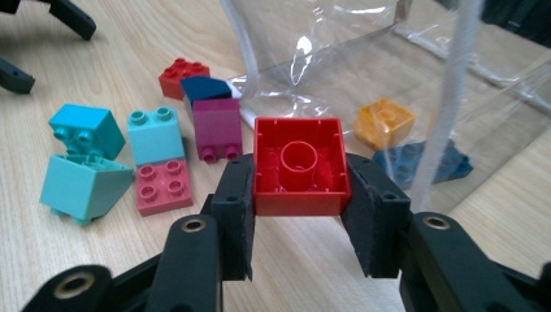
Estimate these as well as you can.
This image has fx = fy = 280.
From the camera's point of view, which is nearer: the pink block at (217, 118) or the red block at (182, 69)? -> the pink block
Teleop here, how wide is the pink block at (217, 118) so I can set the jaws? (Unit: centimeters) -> 3.0 cm
